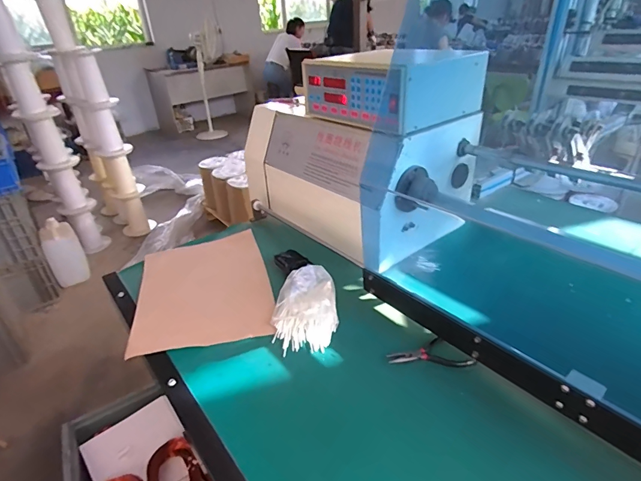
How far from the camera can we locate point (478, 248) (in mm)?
848

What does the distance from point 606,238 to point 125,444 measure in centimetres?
134.1

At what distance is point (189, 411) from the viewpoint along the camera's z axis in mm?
542

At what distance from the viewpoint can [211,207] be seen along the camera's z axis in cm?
267.3

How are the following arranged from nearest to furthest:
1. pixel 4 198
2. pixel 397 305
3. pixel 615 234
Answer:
pixel 397 305 < pixel 615 234 < pixel 4 198

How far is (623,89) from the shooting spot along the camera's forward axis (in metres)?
0.966

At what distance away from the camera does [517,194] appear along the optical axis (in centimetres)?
104.3

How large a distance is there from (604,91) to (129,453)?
5.204ft

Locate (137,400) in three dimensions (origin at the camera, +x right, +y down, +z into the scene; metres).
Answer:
(-0.557, 0.484, 1.155)

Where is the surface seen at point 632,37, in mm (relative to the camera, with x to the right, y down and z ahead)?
(786, -511, 980)

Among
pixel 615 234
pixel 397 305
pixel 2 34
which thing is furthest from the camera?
pixel 2 34

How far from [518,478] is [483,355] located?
0.481 ft

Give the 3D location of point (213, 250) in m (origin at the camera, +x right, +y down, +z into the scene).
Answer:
(-0.250, 0.023, 0.895)

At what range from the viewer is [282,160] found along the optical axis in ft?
3.162

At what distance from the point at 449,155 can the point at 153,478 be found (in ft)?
3.498

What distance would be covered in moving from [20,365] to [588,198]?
3100 millimetres

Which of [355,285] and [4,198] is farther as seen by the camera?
[4,198]

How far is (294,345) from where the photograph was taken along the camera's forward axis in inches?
24.30

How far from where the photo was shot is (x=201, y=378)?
0.564m

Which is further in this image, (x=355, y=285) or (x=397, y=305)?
(x=355, y=285)

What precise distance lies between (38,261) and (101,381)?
0.765 m

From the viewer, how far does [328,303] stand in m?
0.673
